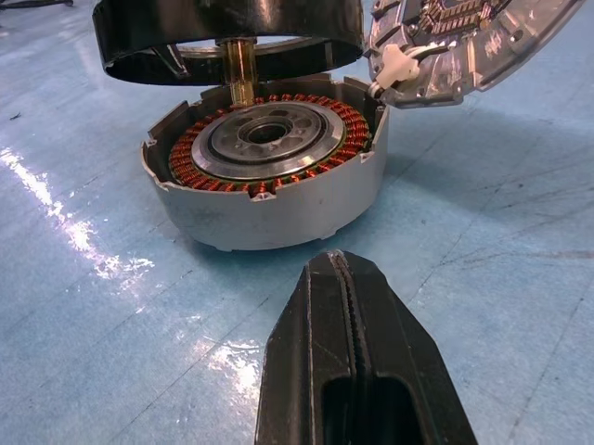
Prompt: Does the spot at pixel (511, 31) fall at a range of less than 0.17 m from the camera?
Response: yes

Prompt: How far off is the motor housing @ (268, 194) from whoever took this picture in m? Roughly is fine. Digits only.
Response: 0.11

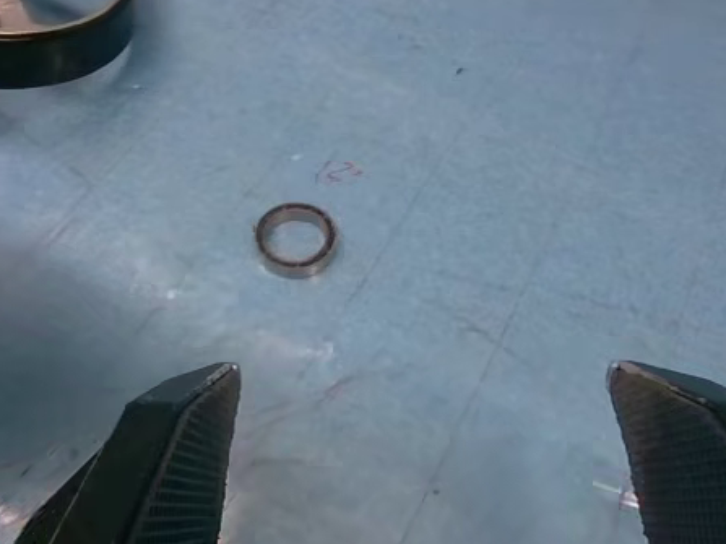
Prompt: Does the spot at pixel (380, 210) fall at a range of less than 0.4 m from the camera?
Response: yes

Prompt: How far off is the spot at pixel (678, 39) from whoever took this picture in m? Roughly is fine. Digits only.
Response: 0.24

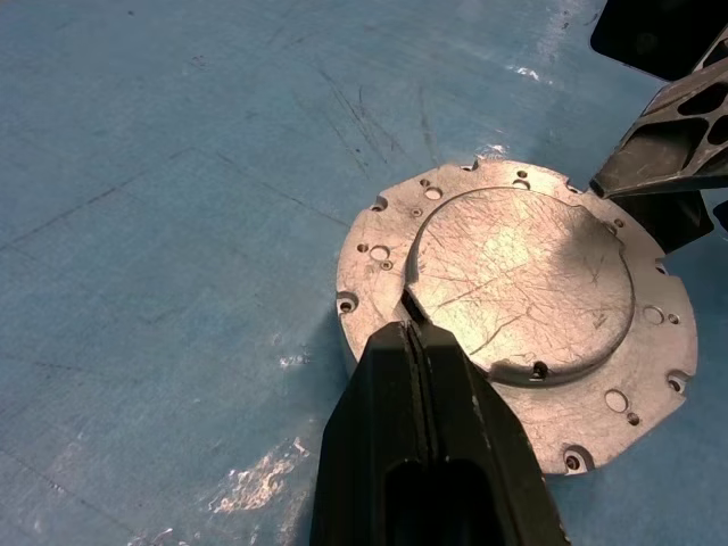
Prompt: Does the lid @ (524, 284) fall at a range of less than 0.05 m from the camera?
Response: no

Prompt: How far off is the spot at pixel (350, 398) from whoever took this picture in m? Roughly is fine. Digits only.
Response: 0.07

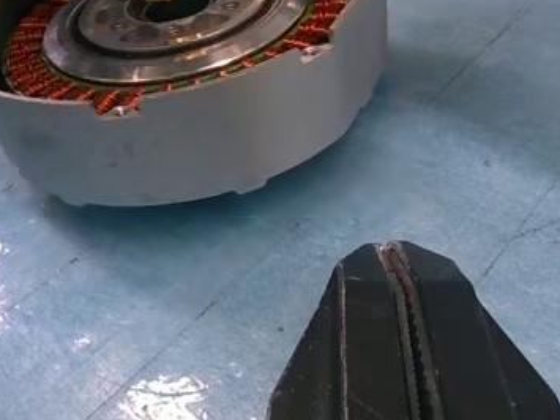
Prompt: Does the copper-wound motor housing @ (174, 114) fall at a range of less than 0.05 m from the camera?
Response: no

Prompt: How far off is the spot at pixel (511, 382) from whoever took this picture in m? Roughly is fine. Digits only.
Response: 0.07

